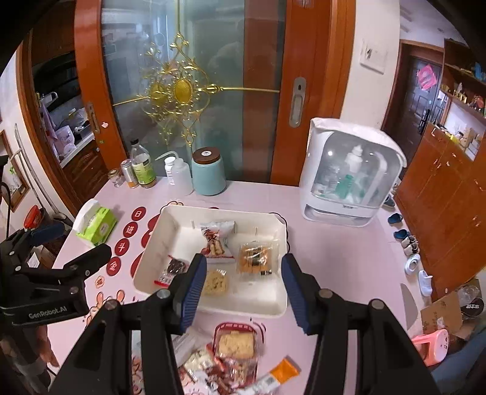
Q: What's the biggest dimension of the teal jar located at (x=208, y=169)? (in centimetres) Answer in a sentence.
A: My estimate is 15.9 cm.
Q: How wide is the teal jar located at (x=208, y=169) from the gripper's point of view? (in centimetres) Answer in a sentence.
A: It's about 10.1 cm across.
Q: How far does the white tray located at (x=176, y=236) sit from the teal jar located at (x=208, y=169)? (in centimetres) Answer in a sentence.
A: They're about 21.9 cm apart.
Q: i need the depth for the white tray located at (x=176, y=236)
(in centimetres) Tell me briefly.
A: Somewhere near 50.0 cm.
